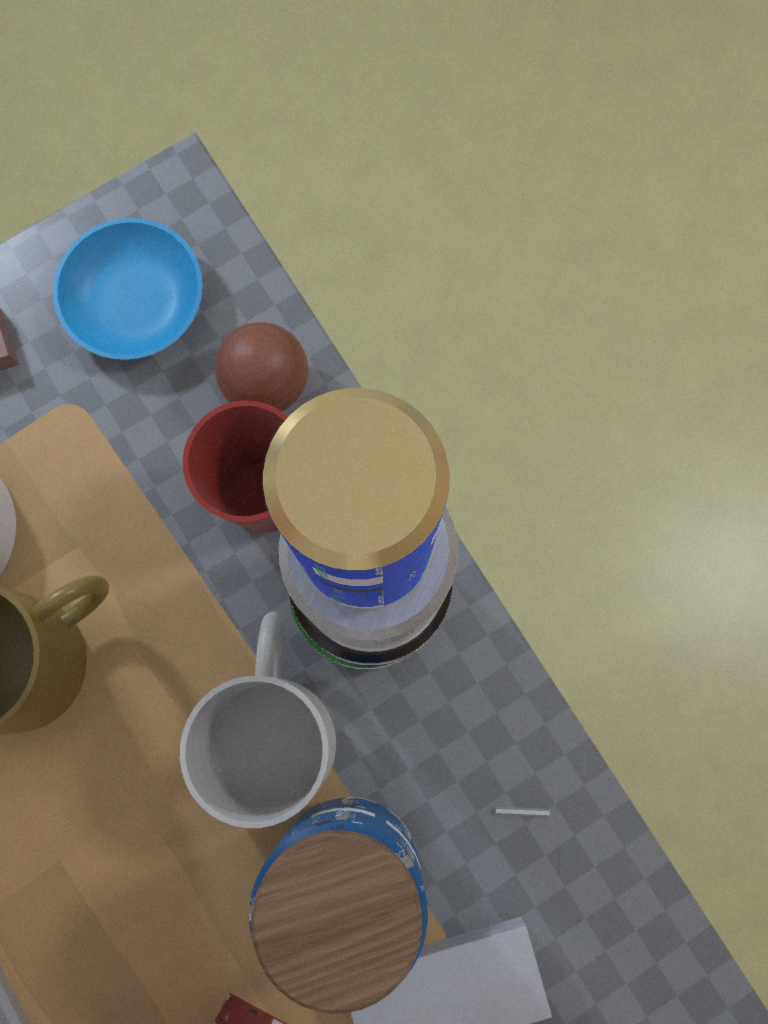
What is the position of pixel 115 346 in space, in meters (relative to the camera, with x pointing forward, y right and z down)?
(0.650, -0.169, -0.104)

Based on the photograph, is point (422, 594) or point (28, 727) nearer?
point (422, 594)

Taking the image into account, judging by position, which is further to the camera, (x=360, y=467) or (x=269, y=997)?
(x=269, y=997)

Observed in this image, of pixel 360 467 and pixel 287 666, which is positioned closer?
pixel 360 467

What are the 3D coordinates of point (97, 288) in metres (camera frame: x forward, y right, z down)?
(0.664, -0.185, -0.144)

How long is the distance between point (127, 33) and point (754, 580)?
4.044ft

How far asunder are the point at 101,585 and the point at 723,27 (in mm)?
1433

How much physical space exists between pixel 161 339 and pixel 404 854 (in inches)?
13.82

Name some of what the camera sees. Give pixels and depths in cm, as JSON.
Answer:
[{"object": "cup", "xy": [232, 462], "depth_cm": 61.9}, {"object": "ball", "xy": [261, 365], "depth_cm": 60.0}]

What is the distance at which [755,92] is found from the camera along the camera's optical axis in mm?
1553

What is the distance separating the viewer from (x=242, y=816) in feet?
1.797

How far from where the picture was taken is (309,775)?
1.999 feet

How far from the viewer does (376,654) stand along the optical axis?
0.522 metres

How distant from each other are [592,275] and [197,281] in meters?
0.974

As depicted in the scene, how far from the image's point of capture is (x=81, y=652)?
2.021 ft

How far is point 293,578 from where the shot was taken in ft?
1.372

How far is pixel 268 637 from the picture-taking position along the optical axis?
558 mm

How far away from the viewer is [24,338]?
663 millimetres
